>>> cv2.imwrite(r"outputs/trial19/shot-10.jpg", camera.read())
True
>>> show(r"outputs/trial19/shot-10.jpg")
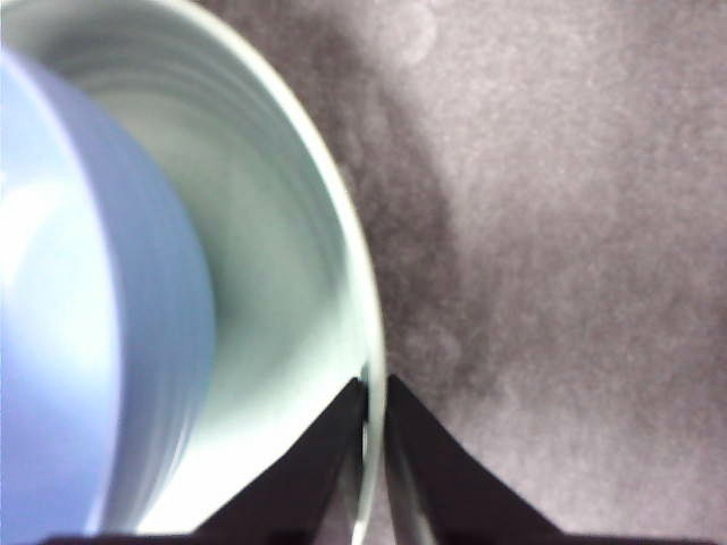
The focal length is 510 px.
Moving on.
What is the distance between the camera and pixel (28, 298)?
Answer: Depth: 16.7 cm.
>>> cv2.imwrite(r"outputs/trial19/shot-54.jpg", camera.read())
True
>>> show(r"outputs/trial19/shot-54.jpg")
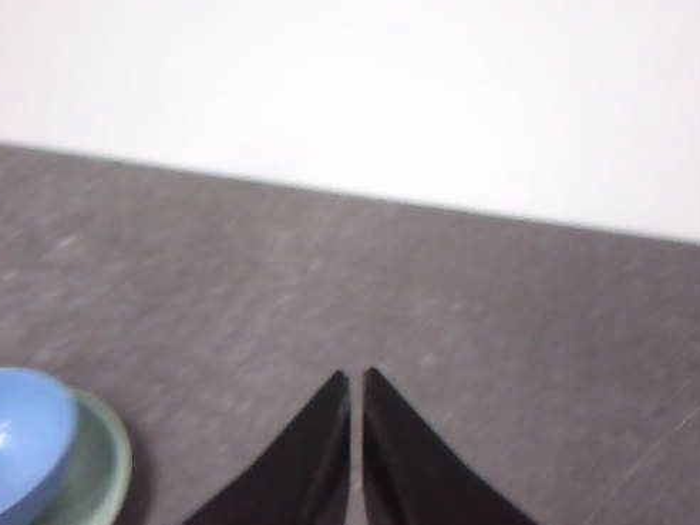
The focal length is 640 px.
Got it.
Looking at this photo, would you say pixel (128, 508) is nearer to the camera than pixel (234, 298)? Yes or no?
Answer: Yes
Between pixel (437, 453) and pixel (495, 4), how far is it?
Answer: Roughly 64.0 cm.
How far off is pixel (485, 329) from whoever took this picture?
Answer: Pixel (485, 329) sits about 59.4 cm away.
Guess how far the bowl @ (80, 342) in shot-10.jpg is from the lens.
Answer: 16.3 cm from the camera.
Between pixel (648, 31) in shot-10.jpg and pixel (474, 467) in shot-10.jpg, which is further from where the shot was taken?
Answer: Pixel (648, 31) in shot-10.jpg, by depth.
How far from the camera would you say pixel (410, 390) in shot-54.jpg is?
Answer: Approximately 52.7 cm.
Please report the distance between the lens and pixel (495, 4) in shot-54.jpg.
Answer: The camera is 64.5 cm from pixel (495, 4) in shot-54.jpg.
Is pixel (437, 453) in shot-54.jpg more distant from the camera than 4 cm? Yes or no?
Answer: Yes
